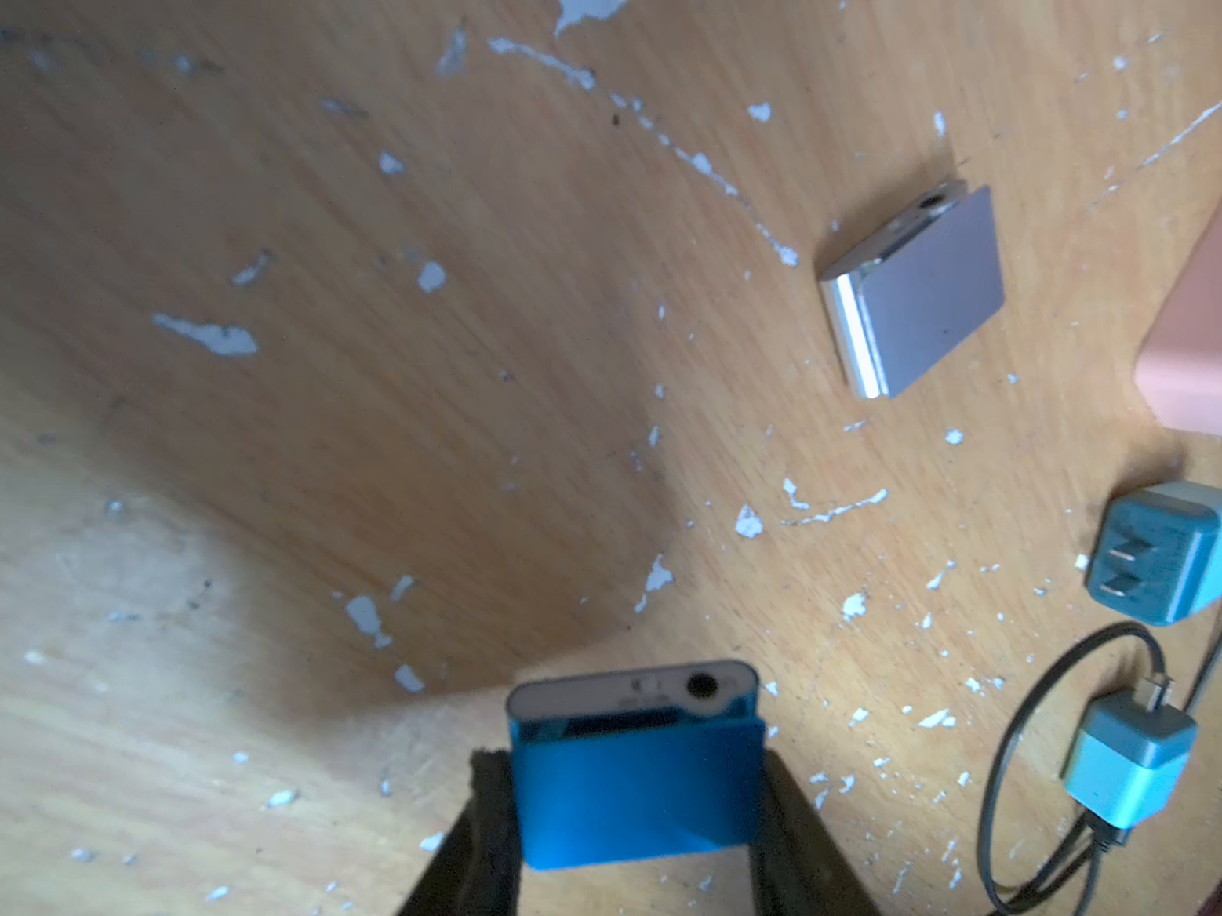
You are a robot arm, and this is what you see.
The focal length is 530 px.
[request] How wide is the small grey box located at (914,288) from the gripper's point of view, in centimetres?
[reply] Around 4 centimetres, I'd say.
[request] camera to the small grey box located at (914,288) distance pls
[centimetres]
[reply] It's 11 centimetres away.
